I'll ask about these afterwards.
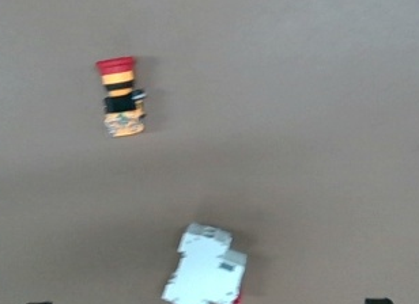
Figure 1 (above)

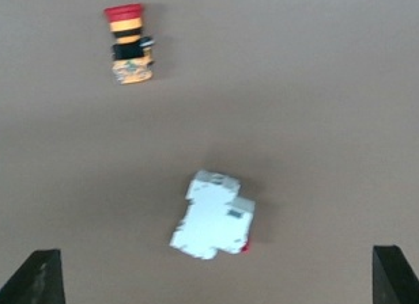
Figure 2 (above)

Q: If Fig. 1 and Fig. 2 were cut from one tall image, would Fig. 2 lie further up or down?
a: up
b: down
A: b
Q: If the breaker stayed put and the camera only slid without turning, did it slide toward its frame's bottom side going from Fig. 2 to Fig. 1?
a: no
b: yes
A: a
